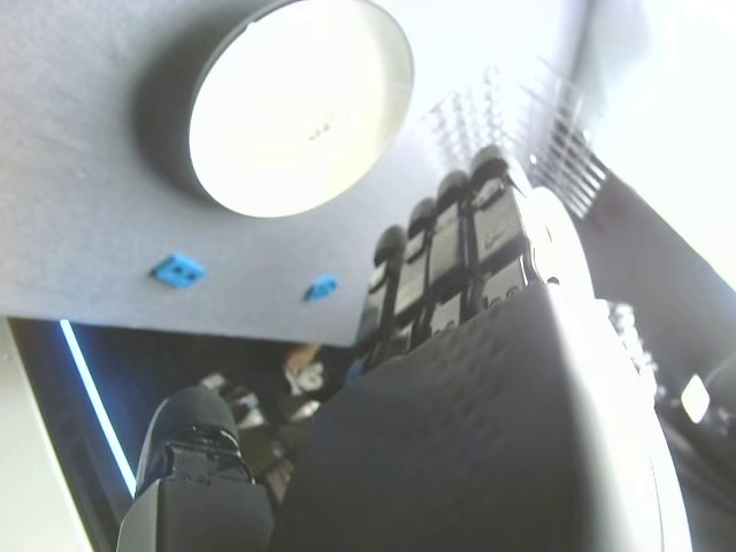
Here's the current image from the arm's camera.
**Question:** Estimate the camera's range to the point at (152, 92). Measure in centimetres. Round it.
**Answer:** 23 centimetres

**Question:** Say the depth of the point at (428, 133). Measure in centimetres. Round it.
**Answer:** 44 centimetres

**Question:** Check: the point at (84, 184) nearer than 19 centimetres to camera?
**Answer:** No

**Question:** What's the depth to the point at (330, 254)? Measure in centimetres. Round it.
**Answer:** 53 centimetres

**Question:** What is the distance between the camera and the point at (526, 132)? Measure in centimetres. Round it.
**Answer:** 60 centimetres

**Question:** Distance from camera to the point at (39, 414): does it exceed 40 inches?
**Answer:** No

